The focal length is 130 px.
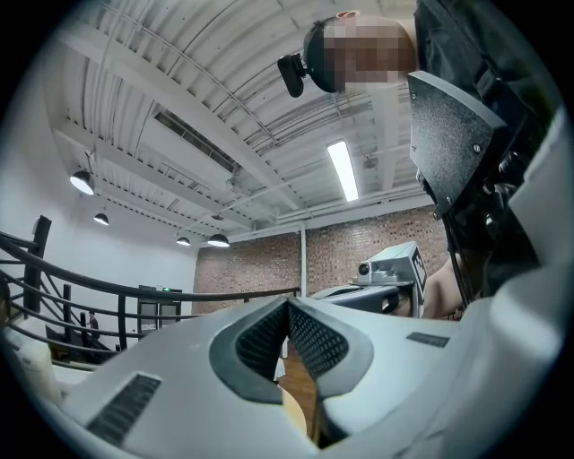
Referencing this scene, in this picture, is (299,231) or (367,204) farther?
(299,231)

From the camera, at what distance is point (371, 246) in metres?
3.227

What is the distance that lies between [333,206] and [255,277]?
3.624m

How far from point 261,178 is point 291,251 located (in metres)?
2.573

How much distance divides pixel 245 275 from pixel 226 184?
12.021ft

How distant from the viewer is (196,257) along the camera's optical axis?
6.888 metres

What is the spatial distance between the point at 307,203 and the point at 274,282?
2.793m

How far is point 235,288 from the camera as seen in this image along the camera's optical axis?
504.9 centimetres

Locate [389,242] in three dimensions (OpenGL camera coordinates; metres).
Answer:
(2.628, -0.335, -3.036)

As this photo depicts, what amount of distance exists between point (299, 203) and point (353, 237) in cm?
179.6

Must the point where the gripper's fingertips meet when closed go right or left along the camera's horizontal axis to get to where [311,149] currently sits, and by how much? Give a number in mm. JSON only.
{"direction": "right", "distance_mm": 432}

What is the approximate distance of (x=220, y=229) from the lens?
6.379 meters

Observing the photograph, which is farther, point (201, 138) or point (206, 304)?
point (206, 304)

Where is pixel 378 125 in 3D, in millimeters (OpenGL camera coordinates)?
(1452, 1674, -1615)

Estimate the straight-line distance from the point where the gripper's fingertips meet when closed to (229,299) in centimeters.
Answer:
212.5

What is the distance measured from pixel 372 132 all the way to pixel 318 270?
11.503 ft

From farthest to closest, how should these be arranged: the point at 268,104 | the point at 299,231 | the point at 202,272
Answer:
the point at 202,272, the point at 299,231, the point at 268,104

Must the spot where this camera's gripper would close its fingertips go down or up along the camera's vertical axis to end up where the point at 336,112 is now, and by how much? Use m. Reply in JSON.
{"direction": "up", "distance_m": 1.877}

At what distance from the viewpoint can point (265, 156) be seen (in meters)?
2.496

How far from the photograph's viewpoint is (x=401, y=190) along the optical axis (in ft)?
9.208

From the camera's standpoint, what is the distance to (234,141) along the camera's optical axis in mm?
1886

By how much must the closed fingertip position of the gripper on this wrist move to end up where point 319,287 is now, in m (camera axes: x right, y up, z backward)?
(0.861, -1.563, -3.451)

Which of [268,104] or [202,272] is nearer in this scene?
[268,104]

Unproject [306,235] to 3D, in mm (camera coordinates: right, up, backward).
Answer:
(558, -180, -4241)

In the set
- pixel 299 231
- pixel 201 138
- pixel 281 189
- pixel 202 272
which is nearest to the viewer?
pixel 201 138

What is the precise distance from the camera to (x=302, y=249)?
3979 millimetres

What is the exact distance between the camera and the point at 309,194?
374.4 centimetres
